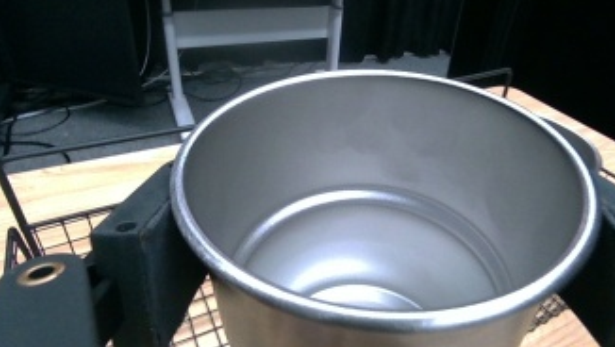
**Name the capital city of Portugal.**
The capital city of Portugal is Lisbon.

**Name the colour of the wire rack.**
The wire rack is black.

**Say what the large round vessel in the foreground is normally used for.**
Holding liquids or other contents

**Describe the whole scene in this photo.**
A shiny, empty metal container fills much of the view, with black gripper parts on either side of it. Beneath it are a black wire rack and a light wooden surface. In the background there are dark drapes, a pale metal frame and cables on a grey floor.

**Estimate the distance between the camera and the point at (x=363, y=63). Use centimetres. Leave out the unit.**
232

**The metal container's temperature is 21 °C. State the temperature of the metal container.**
21 °C

